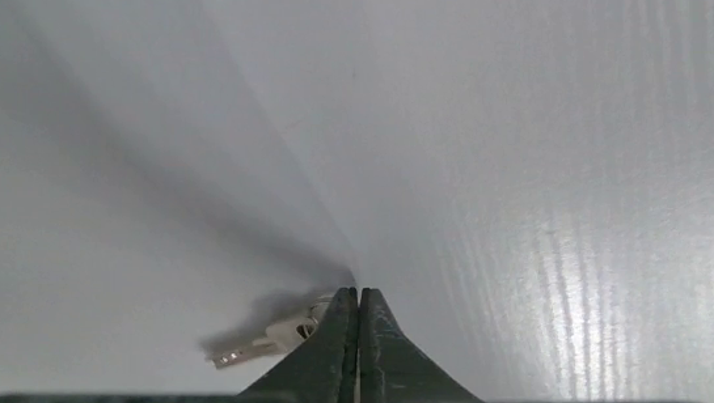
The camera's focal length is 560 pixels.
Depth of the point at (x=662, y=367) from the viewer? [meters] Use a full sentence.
The z-distance from the camera to the point at (x=662, y=367) is 0.169m.

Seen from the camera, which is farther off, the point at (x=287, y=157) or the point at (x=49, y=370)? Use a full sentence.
Of the point at (x=287, y=157) and the point at (x=49, y=370), the more distant from the viewpoint is the point at (x=49, y=370).

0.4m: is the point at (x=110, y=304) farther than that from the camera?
no

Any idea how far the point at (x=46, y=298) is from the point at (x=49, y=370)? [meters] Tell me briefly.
Straight-line distance, the point at (x=46, y=298) to the point at (x=49, y=370): 0.034m.

